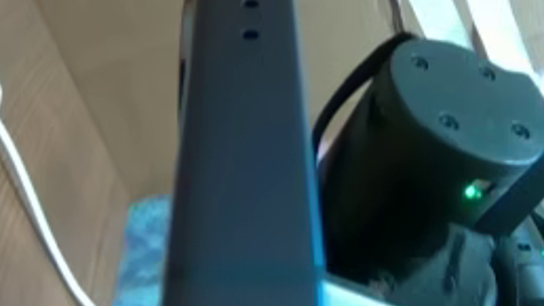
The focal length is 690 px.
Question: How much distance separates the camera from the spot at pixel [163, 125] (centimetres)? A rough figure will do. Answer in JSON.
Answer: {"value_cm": 97}

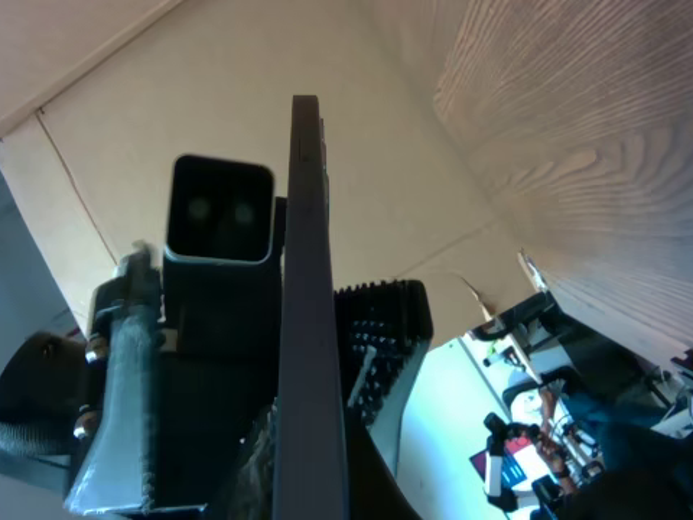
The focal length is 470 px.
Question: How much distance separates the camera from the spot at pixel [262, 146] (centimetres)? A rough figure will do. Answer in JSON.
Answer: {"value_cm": 86}

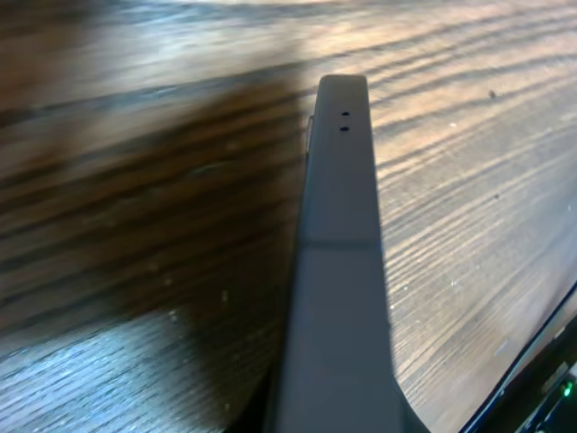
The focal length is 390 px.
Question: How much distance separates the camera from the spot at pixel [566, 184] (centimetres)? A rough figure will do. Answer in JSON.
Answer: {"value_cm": 20}

